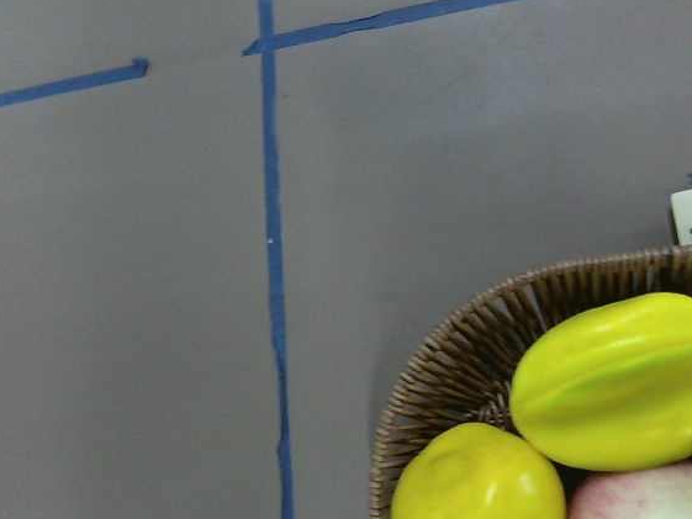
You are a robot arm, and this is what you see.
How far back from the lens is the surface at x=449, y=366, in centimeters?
approx. 28.9 cm
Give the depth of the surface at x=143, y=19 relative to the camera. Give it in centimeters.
approx. 40.4 cm
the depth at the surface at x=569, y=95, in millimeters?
approx. 325 mm
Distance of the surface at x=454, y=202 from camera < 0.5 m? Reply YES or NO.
YES
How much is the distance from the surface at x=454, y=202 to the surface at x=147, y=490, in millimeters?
approx. 262 mm
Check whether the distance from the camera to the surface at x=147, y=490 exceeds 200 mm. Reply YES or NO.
YES
